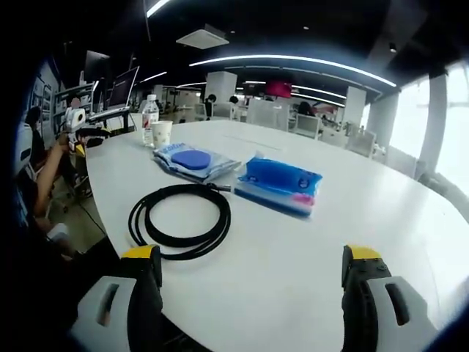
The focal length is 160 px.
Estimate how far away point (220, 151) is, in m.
0.47
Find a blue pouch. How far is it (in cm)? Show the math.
Location: (277, 185)
Endpoints: (270, 207), (284, 163)
Size in the image = √((284 - 270)² + (207 - 163)²) = 46 px
True size ≈ 7.5 cm
Distance = focal length · true size / size in the image = 160 · 7.5 / 46 = 26.1 cm
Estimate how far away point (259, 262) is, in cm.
15.0
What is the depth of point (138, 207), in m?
0.19
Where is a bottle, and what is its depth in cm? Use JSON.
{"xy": [150, 114], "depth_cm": 40.3}
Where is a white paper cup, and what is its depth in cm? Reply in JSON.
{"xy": [160, 127], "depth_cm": 39.2}
